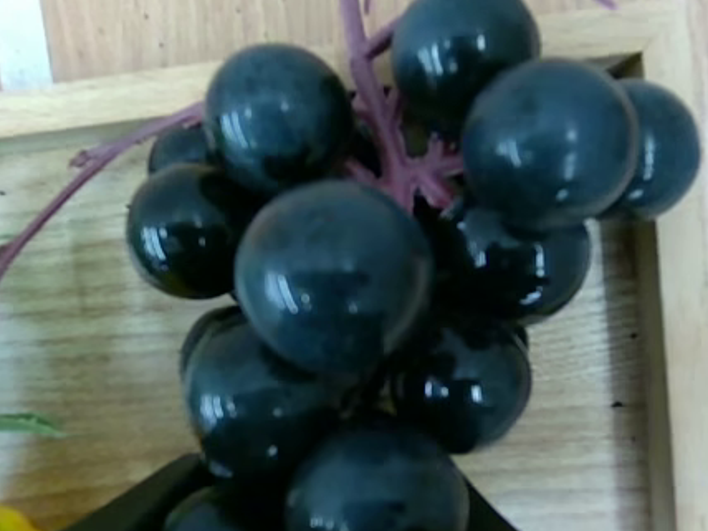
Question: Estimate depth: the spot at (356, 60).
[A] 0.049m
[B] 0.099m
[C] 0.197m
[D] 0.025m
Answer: [B]

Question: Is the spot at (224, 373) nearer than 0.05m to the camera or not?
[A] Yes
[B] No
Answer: [B]

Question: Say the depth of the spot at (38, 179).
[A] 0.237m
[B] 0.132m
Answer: [B]

